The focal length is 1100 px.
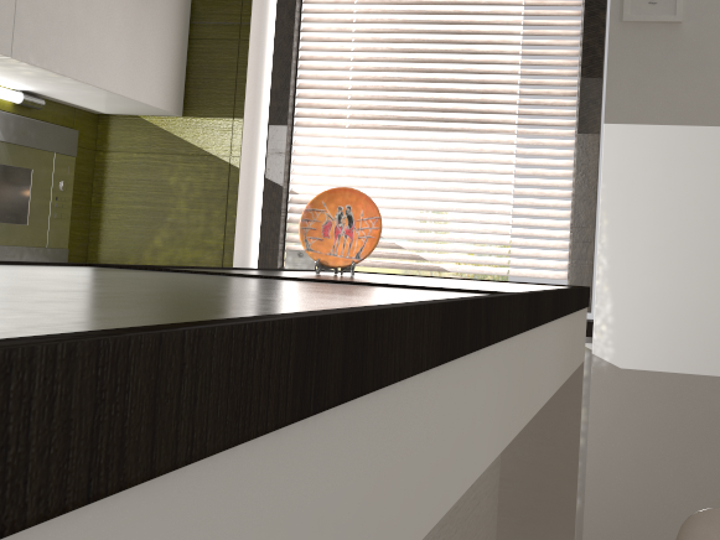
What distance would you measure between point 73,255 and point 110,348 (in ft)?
12.0

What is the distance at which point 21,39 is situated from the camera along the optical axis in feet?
9.51

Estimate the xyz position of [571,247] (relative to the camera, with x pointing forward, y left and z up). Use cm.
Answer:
(369, -72, 8)

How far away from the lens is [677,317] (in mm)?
3343

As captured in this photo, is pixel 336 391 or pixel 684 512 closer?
pixel 336 391

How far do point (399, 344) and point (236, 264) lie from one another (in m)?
3.13

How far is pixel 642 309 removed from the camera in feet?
11.1

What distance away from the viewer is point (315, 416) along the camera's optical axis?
61cm

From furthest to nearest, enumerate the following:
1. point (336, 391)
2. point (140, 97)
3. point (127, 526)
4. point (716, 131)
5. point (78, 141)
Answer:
point (78, 141), point (140, 97), point (716, 131), point (336, 391), point (127, 526)

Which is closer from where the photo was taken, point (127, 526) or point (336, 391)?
point (127, 526)

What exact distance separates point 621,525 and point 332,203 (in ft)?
5.23

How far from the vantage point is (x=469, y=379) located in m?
1.10

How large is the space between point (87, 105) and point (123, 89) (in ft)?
1.19

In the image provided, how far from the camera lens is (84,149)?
154 inches

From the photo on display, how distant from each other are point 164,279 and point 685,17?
2.57 metres

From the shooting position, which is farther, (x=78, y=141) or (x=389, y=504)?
(x=78, y=141)

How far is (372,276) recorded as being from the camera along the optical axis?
8.06 ft

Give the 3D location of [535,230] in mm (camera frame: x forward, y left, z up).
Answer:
(3771, -607, 135)

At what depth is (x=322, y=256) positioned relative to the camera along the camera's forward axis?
7.79 ft

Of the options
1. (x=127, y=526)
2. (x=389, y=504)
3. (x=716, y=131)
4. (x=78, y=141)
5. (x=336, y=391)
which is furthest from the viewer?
(x=78, y=141)

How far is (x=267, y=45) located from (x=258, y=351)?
11.9 feet

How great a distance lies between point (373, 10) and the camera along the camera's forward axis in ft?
12.9

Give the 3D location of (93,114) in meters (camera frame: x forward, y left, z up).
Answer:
(3.95, 0.95, 0.56)
